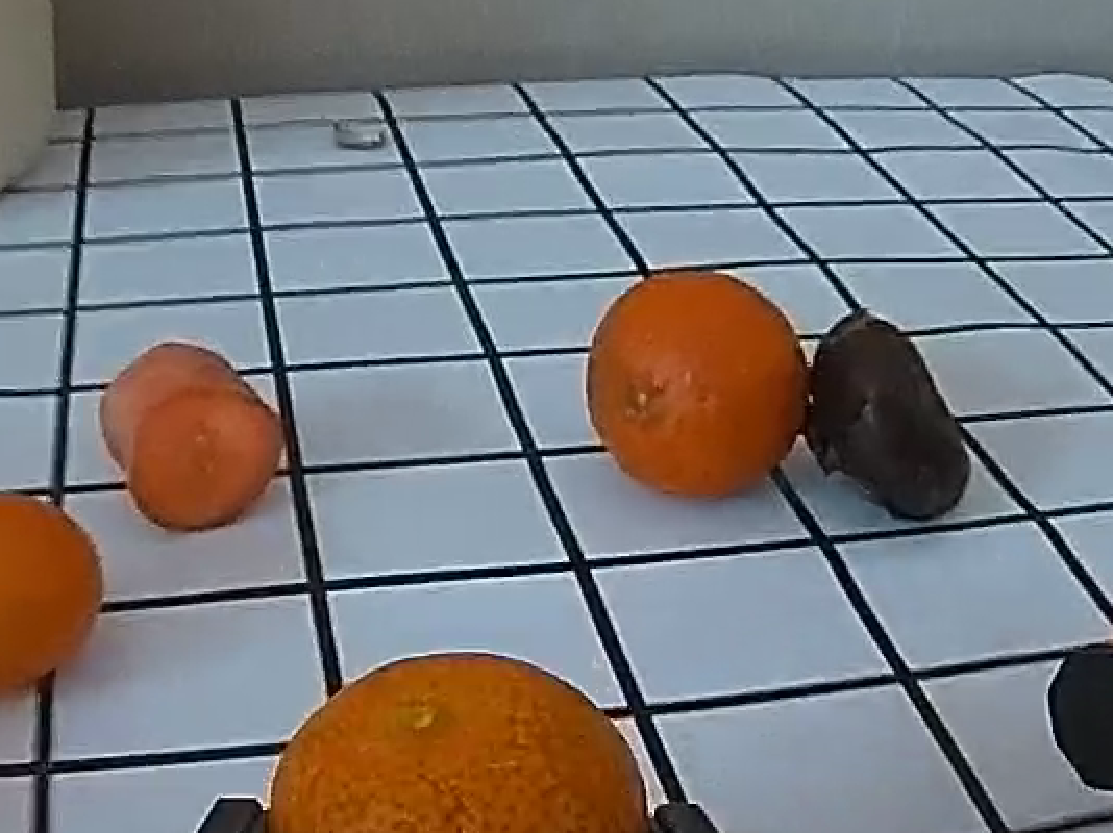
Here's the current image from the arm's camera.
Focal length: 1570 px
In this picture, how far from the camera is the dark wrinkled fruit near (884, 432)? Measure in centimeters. 28.9 centimeters.
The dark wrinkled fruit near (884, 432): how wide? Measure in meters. 0.028 meters.
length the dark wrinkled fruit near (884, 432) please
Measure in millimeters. 41 millimeters.
